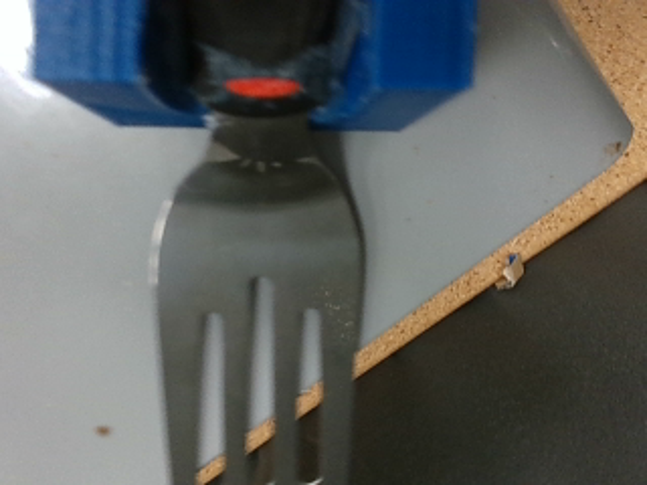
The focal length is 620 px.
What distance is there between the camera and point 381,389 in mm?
396

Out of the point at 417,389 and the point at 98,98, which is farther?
the point at 417,389

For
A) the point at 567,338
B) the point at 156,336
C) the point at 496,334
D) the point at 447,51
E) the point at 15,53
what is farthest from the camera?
the point at 496,334

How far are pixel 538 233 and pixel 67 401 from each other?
12.82 inches

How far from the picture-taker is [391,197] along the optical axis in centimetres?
12.7

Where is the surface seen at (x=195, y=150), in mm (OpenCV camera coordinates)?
(-27, -17, 120)

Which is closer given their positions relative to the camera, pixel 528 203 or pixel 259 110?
pixel 259 110

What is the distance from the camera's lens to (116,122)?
0.10 m

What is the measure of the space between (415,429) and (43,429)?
0.24m

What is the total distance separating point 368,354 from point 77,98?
35.4 cm

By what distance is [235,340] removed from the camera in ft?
0.44

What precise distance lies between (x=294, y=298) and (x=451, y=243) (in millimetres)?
36

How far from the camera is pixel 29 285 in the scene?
126 mm

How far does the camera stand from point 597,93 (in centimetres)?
12.7

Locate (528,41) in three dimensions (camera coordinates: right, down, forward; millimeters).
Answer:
(38, -38, 121)

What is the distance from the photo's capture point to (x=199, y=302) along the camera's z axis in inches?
5.12

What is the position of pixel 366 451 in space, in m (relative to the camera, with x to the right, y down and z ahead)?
(0.019, 0.122, 0.357)

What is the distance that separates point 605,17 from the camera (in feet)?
1.17

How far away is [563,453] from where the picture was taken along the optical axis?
0.27m

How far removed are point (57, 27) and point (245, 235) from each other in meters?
0.06

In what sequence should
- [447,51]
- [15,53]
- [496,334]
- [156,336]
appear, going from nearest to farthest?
[447,51] → [15,53] → [156,336] → [496,334]

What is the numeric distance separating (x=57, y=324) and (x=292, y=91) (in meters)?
0.08

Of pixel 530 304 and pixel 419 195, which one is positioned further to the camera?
pixel 530 304
